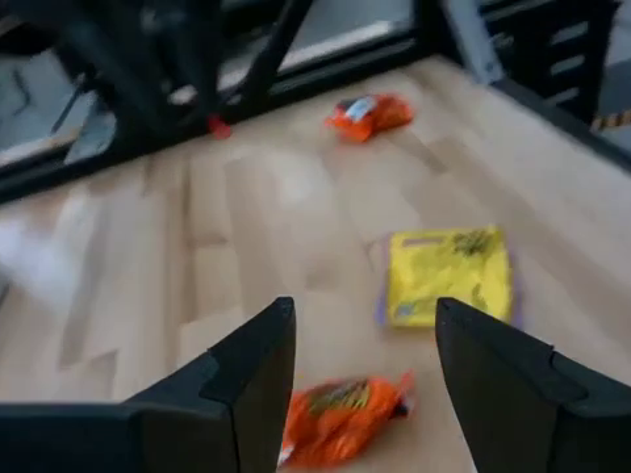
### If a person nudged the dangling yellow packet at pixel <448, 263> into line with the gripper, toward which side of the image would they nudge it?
left

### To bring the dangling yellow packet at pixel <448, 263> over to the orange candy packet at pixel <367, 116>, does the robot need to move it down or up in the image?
up

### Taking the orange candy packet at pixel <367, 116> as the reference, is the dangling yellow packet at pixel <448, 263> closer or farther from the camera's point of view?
closer

